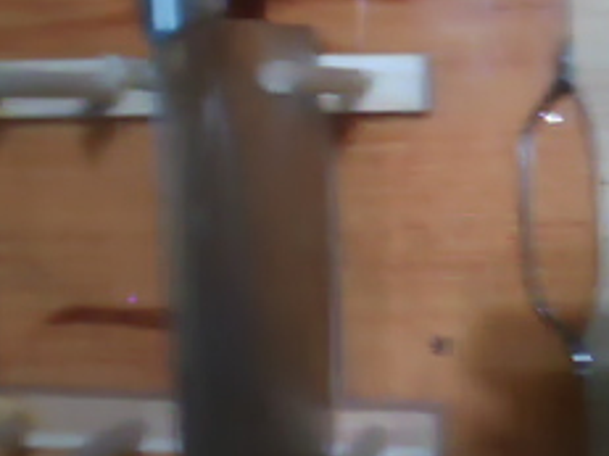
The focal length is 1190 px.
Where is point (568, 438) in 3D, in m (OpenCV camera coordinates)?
(0.092, 0.075, 0.412)

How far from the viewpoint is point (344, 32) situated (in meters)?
0.42

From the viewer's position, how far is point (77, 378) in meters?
0.46

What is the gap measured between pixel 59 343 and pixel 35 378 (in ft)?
0.05

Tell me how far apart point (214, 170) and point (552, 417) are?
0.502 ft

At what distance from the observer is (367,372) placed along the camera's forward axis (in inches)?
16.91

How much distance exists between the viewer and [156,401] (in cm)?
43.3

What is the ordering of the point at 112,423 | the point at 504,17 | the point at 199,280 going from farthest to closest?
the point at 112,423 > the point at 504,17 > the point at 199,280

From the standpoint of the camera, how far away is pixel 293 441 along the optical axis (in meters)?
0.39

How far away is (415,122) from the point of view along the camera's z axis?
0.42m

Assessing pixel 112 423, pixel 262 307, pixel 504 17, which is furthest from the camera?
pixel 112 423

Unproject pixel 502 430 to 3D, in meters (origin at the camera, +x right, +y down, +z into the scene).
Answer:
(0.070, 0.072, 0.418)

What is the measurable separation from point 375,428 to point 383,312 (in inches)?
1.67

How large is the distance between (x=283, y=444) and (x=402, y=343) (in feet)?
0.21

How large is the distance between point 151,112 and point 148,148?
0.83 inches

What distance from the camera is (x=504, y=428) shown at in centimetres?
41.8

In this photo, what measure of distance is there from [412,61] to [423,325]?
0.09 metres

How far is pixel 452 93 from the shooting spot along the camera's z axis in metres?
0.41

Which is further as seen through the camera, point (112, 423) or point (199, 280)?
point (112, 423)

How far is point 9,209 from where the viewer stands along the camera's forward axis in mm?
459

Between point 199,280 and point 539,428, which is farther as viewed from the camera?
point 539,428

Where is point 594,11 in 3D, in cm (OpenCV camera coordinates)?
(9.4, -7.1, 38.4)

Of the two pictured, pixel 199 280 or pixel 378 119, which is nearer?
pixel 199 280
